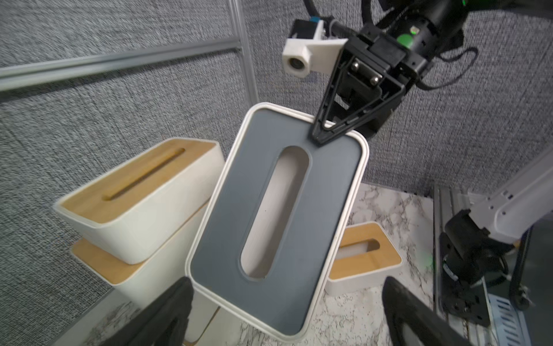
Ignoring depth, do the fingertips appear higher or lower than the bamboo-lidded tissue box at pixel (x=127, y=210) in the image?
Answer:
Lower.
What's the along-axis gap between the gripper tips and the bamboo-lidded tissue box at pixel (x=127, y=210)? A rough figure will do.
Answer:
4 inches.
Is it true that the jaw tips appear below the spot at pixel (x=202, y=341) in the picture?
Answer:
No.
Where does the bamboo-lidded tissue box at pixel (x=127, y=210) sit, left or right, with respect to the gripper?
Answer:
Left.
